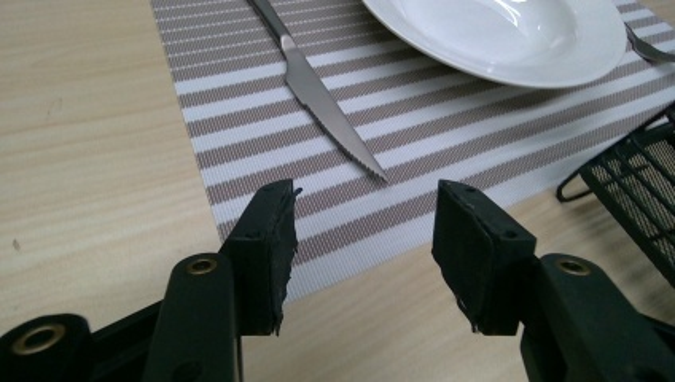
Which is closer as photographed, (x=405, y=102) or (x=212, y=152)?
(x=212, y=152)

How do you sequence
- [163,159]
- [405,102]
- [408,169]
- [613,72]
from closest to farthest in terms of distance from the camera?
[163,159] → [408,169] → [405,102] → [613,72]

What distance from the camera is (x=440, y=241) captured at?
0.10 meters

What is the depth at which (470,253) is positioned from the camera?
0.270 feet

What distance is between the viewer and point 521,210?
20.2 cm

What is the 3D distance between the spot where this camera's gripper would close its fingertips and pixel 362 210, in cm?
7.4

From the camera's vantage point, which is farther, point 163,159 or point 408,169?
point 408,169

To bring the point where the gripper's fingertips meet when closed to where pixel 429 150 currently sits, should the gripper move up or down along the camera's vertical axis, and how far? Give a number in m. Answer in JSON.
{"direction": "up", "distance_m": 0.033}

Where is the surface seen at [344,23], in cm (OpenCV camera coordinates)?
(0.5, -13.0, 26.5)

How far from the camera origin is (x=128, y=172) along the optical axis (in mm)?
178

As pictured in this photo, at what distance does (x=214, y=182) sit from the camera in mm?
183

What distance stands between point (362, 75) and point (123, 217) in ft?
0.55

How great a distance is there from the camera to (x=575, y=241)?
19.8cm

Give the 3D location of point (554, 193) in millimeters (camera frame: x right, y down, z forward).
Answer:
(135, 1, 213)

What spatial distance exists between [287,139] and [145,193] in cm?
8.0

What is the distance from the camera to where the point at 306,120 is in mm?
212

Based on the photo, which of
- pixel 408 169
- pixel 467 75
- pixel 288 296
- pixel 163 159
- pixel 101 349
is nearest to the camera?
pixel 101 349

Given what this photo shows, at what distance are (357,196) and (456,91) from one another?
0.385 feet

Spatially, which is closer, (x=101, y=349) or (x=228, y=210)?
(x=101, y=349)

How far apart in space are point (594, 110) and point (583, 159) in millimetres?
56

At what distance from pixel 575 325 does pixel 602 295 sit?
0.01m

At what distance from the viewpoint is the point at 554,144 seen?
0.23m

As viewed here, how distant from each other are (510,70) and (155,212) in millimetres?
227

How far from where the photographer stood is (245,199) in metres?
0.18

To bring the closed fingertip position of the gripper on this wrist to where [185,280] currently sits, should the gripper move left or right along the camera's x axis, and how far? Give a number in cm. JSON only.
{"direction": "left", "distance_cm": 3.9}

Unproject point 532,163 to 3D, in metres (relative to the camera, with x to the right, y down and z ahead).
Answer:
(0.126, -0.018, 0.223)

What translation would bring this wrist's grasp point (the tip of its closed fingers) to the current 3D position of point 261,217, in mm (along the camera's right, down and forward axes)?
(-28, -1, -30)
